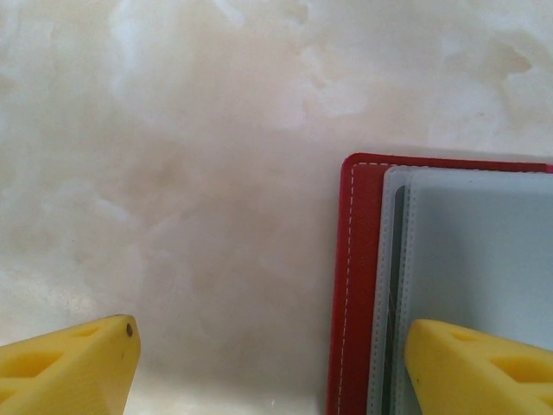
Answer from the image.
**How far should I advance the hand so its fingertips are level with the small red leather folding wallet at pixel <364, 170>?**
Something like 0.03 m.

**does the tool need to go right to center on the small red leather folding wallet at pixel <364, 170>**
yes

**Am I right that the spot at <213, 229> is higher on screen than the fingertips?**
Yes.

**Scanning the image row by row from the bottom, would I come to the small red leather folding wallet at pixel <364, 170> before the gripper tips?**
No.

